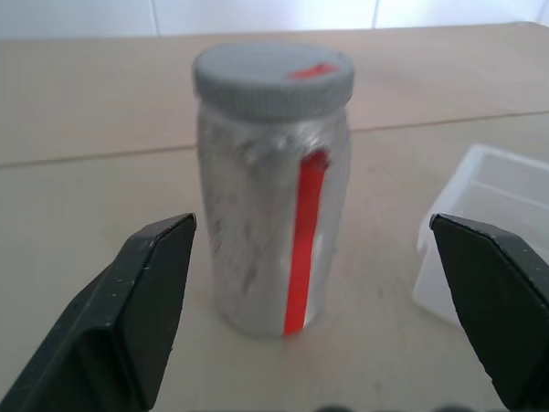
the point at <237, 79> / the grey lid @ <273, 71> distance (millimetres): 12
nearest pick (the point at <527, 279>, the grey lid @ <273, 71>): point at <527, 279>
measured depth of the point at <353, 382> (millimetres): 146
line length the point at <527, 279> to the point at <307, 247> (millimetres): 77
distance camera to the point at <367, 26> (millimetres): 695
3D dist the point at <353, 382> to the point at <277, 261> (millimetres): 61
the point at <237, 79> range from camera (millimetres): 105
